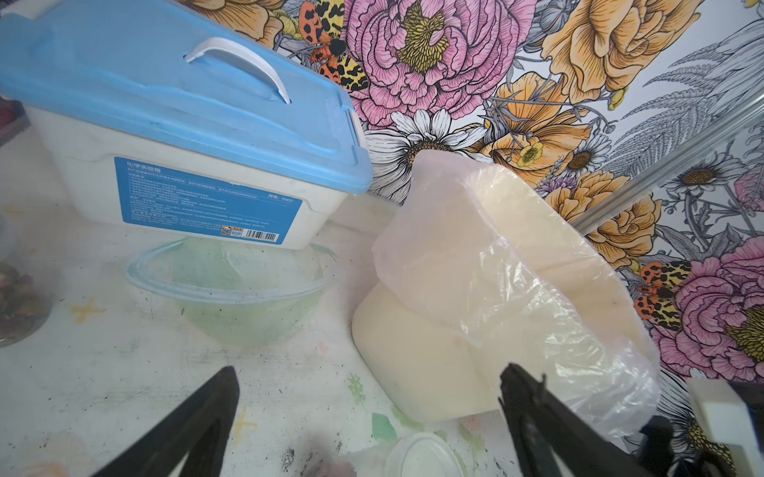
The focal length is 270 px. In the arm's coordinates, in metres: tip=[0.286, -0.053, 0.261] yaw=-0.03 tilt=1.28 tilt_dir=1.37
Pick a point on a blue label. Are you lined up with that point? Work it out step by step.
Blue label: at (171, 199)
Spot straight below the gripper: (237, 461)
Error right in the image ≈ -0.149 m
Error up in the image ≈ 0.198 m
Image right, in the arm's axes = (cos(yaw), sin(yaw)) = (cos(-0.03), sin(-0.03)) = (1.000, -0.030)
Image up, in the arm's axes = (-sin(yaw), cos(yaw)) = (0.030, 1.000)
Move = error right * image right + error up * image up = -0.149 * (1.000, -0.030) + 0.198 * (0.030, 1.000) = (-0.143, 0.202) m
New position = tip + move = (0.286, -0.053) + (-0.143, 0.202) = (0.143, 0.149) m
Length of the move = sqrt((-0.143)^2 + 0.202^2) = 0.247 m
Lined up (within 0.02 m)? 0.247 >= 0.02, so no
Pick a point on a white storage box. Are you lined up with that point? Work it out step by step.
White storage box: at (197, 136)
Spot straight below the gripper: (237, 461)
Error right in the image ≈ -0.127 m
Error up in the image ≈ 0.187 m
Image right, in the arm's axes = (cos(yaw), sin(yaw)) = (cos(-0.03), sin(-0.03)) = (1.000, -0.030)
Image up, in the arm's axes = (-sin(yaw), cos(yaw)) = (0.030, 1.000)
Move = error right * image right + error up * image up = -0.127 * (1.000, -0.030) + 0.187 * (0.030, 1.000) = (-0.121, 0.191) m
New position = tip + move = (0.286, -0.053) + (-0.121, 0.191) = (0.165, 0.138) m
Length of the move = sqrt((-0.121)^2 + 0.191^2) = 0.226 m
Lined up (within 0.02 m)? 0.226 >= 0.02, so no
